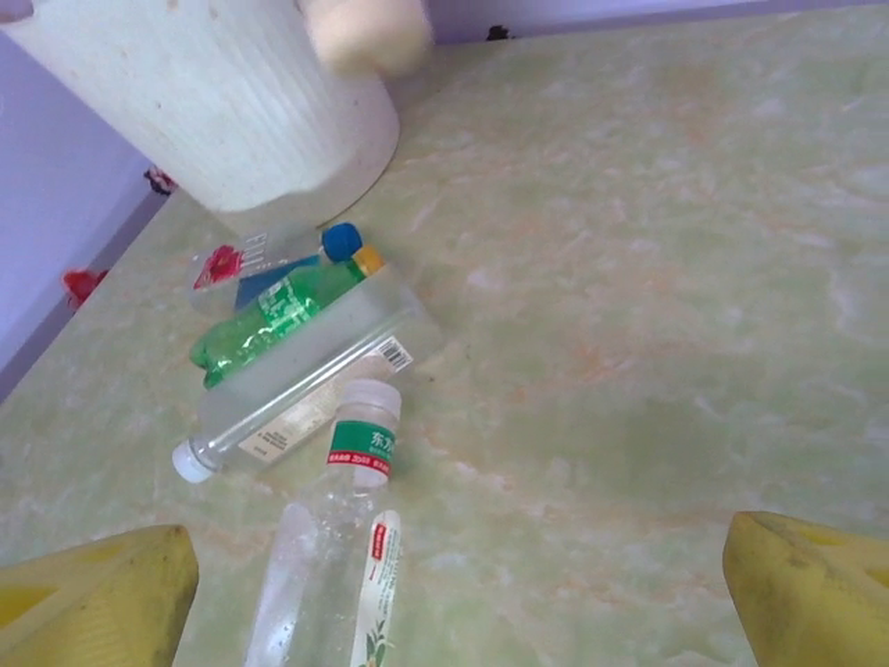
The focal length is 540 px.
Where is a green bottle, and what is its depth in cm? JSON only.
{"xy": [307, 291], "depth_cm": 39.7}
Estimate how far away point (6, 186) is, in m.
0.60
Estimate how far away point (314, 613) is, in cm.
27.6
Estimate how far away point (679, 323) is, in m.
0.34
